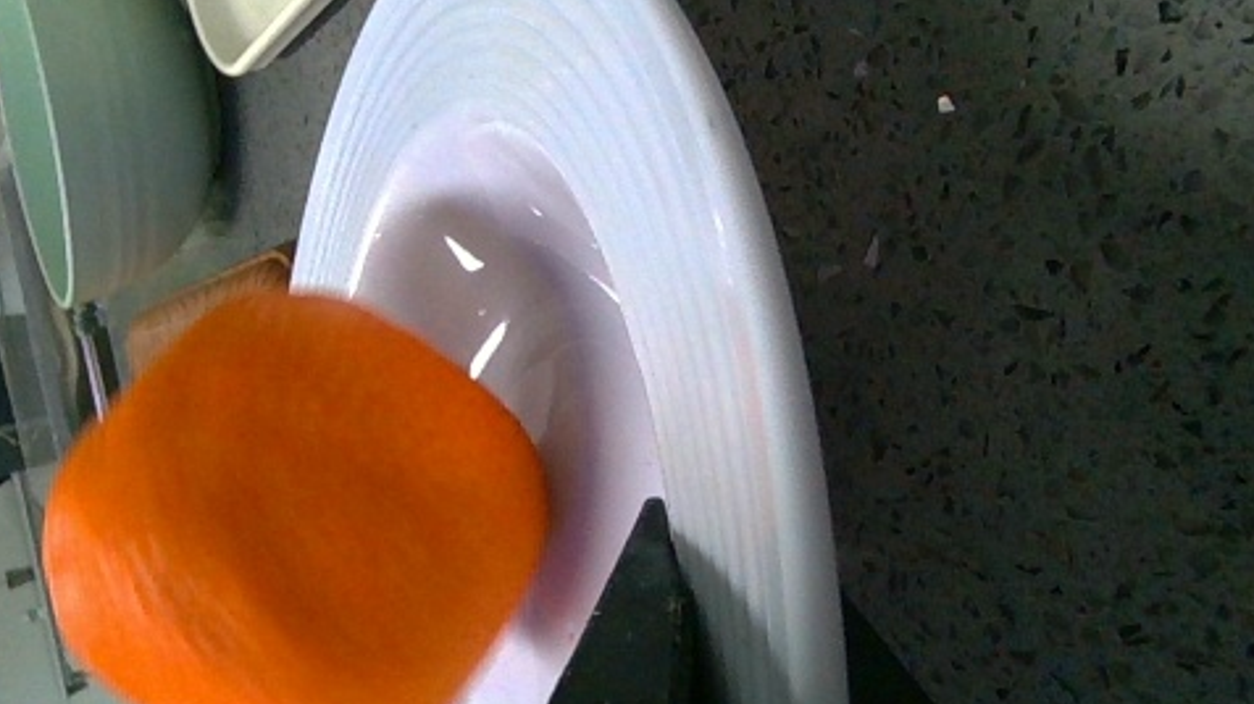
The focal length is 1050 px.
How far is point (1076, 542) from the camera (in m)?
0.106
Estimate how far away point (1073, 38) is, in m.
0.100
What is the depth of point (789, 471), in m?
0.071
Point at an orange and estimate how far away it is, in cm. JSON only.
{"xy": [298, 521], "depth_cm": 13.3}
